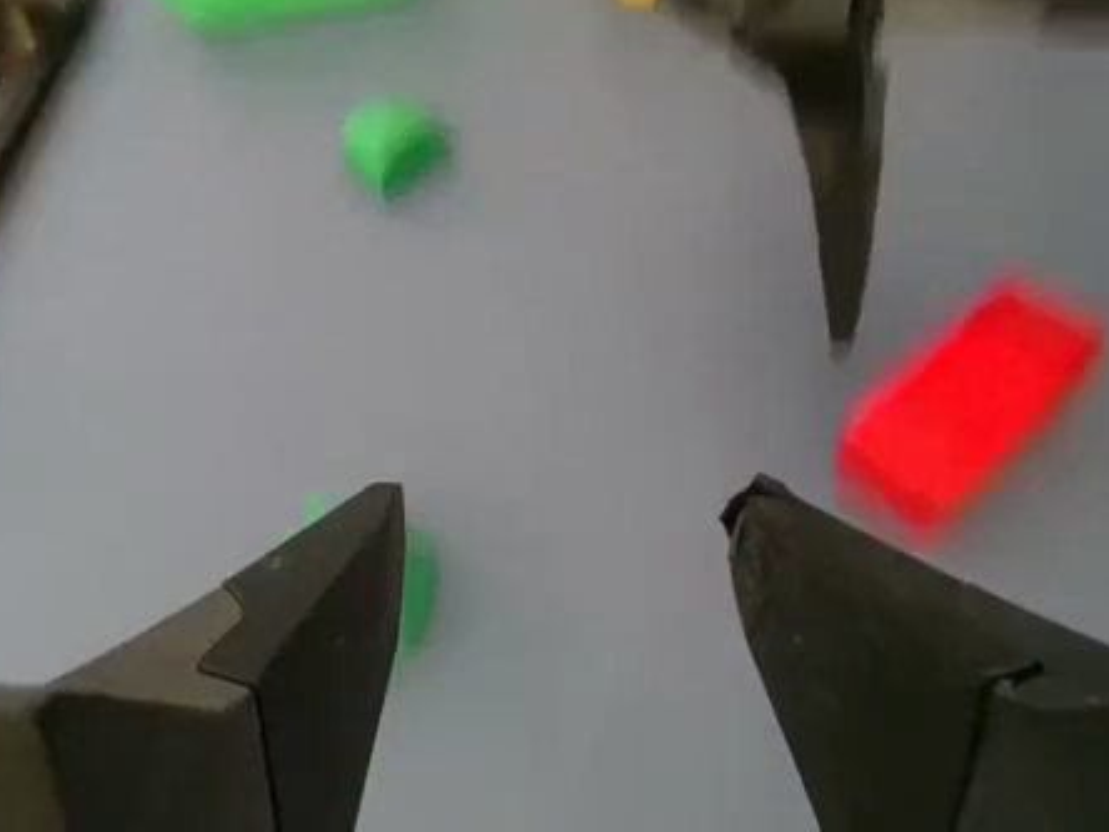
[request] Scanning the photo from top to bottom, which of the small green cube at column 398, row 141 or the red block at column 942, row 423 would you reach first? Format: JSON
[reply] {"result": "the small green cube"}
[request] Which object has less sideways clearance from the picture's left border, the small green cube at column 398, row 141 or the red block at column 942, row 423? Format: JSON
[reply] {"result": "the small green cube"}
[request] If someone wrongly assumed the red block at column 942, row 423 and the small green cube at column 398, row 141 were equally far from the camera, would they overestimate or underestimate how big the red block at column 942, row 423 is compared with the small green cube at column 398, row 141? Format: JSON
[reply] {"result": "overestimate"}
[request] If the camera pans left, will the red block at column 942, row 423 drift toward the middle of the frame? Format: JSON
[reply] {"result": "no"}
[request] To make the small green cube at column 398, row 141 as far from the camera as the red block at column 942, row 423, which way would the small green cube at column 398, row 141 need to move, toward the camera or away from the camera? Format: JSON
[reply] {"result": "toward the camera"}
